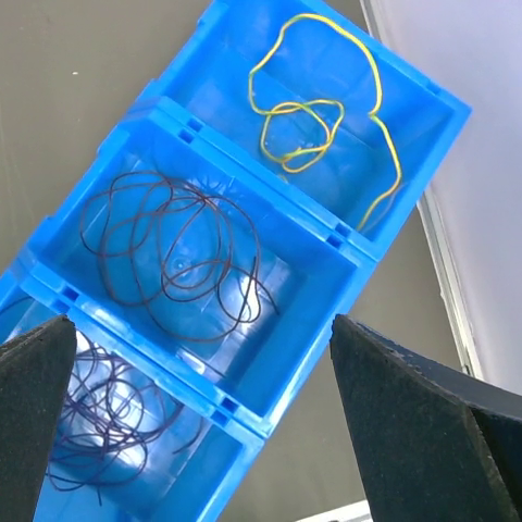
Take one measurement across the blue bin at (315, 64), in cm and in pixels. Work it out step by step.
True span ≈ 24.1 cm
Edges: (196, 31), (427, 181)
Span in pixels = √((427 − 196)² + (181 − 31)²) = 275 px
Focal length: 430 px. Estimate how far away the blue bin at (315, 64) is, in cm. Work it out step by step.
Distance = focal length × true span / span in pixels = 430 × 24.1 / 275 = 37.7 cm
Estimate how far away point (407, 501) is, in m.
0.093
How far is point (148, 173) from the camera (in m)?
0.418
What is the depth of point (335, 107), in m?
0.422
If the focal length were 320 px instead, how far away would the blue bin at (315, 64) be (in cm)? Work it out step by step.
Distance = focal length × true span / span in pixels = 320 × 24.1 / 275 = 28.0 cm
